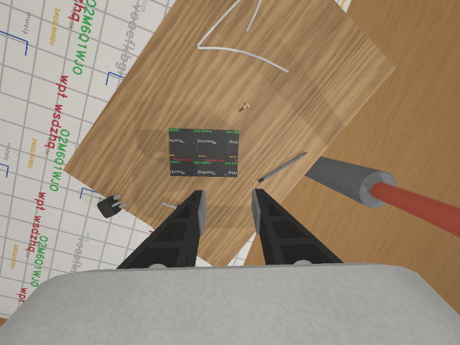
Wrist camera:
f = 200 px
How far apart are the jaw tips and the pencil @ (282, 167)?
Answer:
approx 13.9 inches
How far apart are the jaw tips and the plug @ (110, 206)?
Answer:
approx 15.3 inches
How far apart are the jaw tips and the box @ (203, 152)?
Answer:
approx 10.8 inches
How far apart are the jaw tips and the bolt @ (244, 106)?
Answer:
approx 13.2 inches
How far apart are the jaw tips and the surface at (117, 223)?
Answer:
approx 17.2 inches
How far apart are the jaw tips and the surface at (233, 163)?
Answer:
approx 10.8 inches
